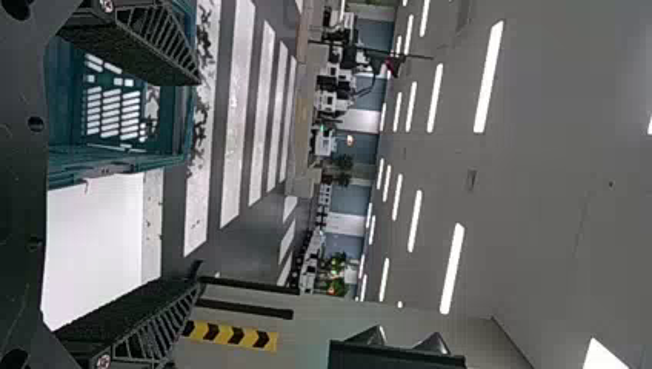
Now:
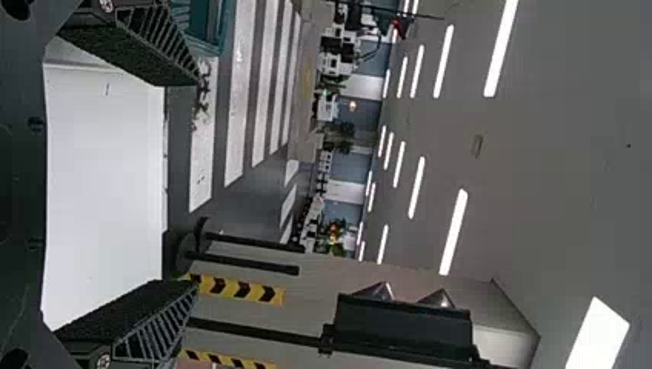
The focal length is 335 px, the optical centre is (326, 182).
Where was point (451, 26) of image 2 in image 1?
[440, 65]
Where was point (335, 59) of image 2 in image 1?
[331, 96]
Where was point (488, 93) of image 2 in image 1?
[477, 129]
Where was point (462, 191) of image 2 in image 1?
[458, 226]
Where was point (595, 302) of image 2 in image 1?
[594, 343]
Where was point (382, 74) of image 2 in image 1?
[378, 108]
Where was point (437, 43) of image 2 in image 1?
[429, 80]
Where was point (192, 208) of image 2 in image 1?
[187, 252]
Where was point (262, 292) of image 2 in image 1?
[256, 338]
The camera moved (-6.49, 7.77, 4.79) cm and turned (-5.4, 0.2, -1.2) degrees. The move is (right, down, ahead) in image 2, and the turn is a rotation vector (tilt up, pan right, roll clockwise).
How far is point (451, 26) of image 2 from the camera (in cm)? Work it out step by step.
Same point in image 1: (440, 65)
Lens distortion: small
Without the rotation = (440, 65) rotated by (5.4, -0.2, 1.2) degrees = (446, 31)
Parallax in x = 446 - 451 = -5 px, too small to triangulate
Depth by eye ≈ 590.0 cm
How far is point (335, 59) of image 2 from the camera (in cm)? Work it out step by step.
Same point in image 1: (331, 96)
Lens distortion: small
Without the rotation = (331, 96) rotated by (5.4, -0.2, 1.2) degrees = (332, 62)
Parallax in x = 332 - 335 = -3 px, too small to triangulate
Depth by eye ≈ 878.5 cm
